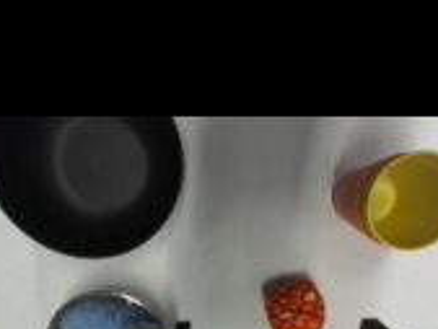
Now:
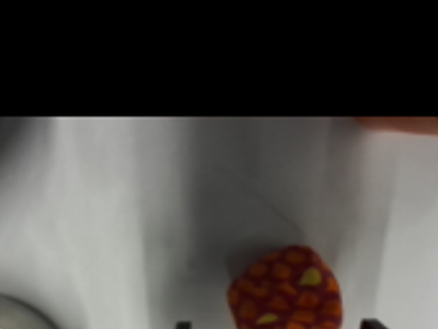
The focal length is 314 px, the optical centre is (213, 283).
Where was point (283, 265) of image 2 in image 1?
[296, 289]
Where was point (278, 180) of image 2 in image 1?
[296, 243]
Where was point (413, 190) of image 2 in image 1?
[367, 254]
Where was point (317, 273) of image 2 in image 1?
[313, 294]
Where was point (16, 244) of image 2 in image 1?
[151, 265]
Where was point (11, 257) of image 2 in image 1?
[146, 272]
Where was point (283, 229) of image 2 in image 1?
[296, 269]
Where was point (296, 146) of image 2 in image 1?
[307, 227]
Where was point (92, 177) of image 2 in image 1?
[198, 234]
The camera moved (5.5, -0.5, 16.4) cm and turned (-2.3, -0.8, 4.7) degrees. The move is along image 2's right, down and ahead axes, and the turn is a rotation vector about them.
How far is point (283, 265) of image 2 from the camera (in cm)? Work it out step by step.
Match in image 1: (296, 289)
Lens distortion: small
Corrected for the turn = (296, 289) rotated by (2.3, 0.8, -4.7) degrees = (300, 269)
Shift in x = 300 − 283 = 17 px
Pixels from centre = 300 − 213 = 87 px
Depth = (focal length × move right − pixels from centre × move ahead) / shift = (314 × 5.5 − 87 × 16.4) / 17 = (1727 − 1426.8) / 17 = 300.2 / 17 = 17.7 cm
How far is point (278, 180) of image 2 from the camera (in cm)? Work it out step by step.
Match in image 1: (296, 243)
Lens distortion: small
Corrected for the turn = (296, 243) rotated by (2.3, 0.8, -4.7) degrees = (297, 223)
Shift in y = 223 − 180 = 43 px
Pixels from centre = 223 − 283 = -60 px
Depth = (focal length × move down − pixels from centre × move ahead) / shift = (314 × (-0.5) − (-60) × 16.4) / 43 = (-157 − (-984)) / 43 = 827 / 43 = 19.2 cm
